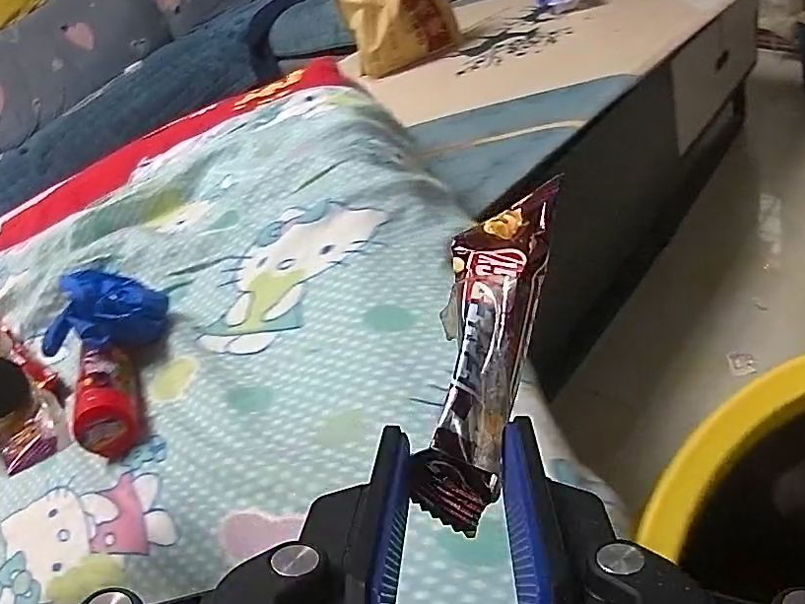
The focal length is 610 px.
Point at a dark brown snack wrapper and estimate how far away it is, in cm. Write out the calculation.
Pixel: (492, 337)
Edge pixels: (451, 529), (508, 207)
Size in the image = sqrt((508 - 451)**2 + (529 - 207)**2) = 327 px
True size ~ 7.2 cm
Distance from the camera = focal length * true size / size in the image = 610 * 7.2 / 327 = 13.4 cm
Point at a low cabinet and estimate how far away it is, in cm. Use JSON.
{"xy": [644, 71], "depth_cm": 79.6}
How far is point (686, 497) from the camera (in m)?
0.232
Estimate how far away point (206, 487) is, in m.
0.229
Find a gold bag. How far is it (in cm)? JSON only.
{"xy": [393, 2], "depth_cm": 95.3}
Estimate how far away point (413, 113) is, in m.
0.852
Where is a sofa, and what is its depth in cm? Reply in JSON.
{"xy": [4, 100], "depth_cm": 193.2}
